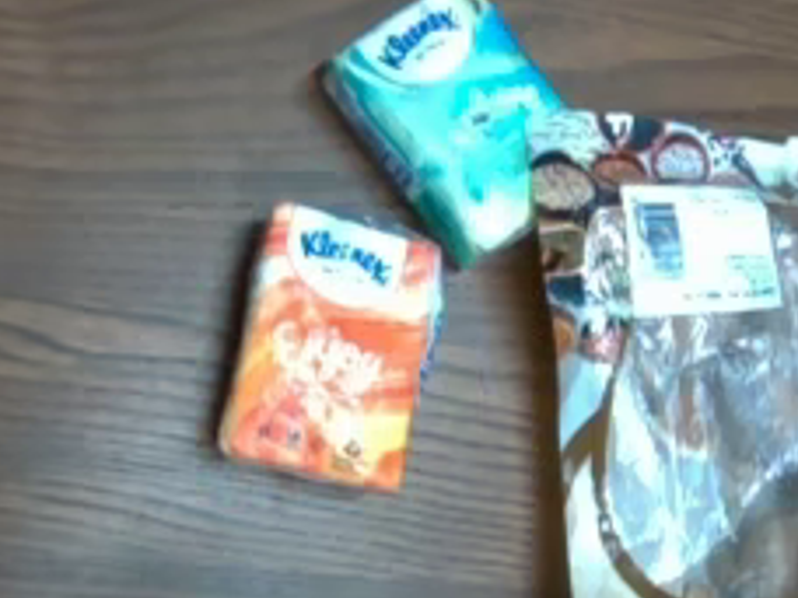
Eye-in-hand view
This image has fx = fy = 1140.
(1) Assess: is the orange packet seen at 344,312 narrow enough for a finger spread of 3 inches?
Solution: yes
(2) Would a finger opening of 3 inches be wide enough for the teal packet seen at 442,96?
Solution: yes
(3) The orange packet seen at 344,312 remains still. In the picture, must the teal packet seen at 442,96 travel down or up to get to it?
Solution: down
